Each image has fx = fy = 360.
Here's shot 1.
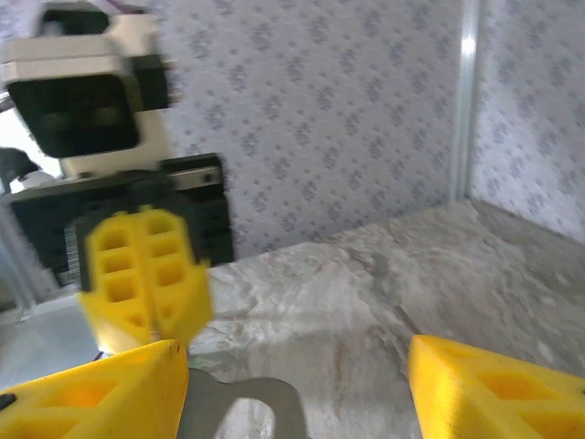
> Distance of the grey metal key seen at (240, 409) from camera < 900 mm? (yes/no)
Yes.
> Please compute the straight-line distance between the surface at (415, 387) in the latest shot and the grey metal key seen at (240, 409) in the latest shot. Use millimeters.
410 mm.
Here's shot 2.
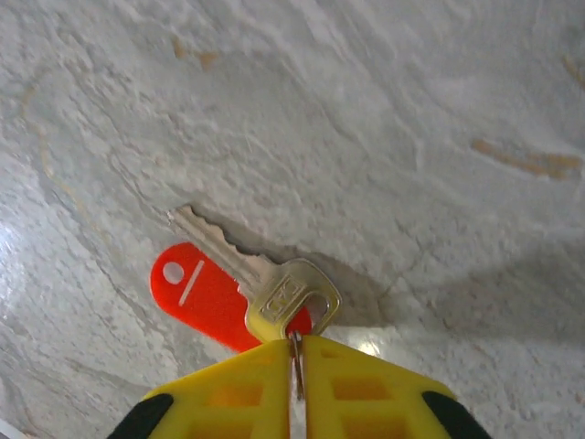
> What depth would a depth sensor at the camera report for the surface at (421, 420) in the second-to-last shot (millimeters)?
86 mm.
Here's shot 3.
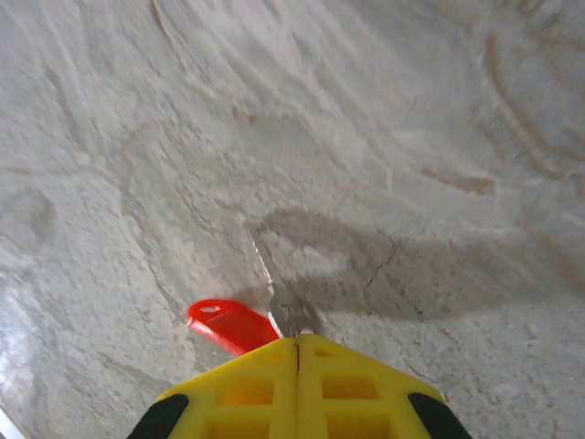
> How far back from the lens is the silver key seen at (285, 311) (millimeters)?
131 mm.
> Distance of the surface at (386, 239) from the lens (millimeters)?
124 mm.
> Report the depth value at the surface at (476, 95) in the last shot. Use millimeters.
119 mm.
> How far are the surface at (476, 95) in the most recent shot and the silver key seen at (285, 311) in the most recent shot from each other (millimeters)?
100 mm.
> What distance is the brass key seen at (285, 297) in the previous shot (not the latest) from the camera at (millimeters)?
96 mm.
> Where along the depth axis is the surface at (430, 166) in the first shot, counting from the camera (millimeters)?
896 mm.
